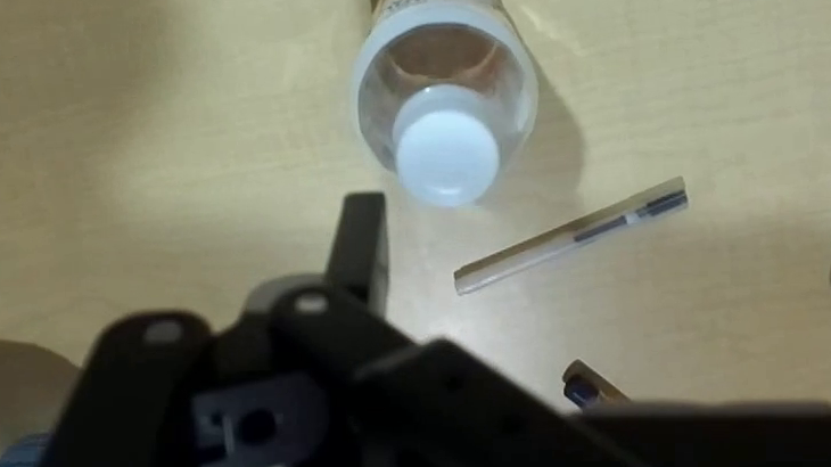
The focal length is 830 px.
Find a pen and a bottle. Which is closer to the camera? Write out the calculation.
Pen: pixel (569, 235), depth ~ 47.5 cm
Bottle: pixel (442, 74), depth ~ 26.8 cm
Comparison: 26.8 < 47.5
Closer: bottle
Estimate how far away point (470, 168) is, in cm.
23.9
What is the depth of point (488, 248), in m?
0.478
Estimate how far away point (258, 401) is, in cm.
11.3
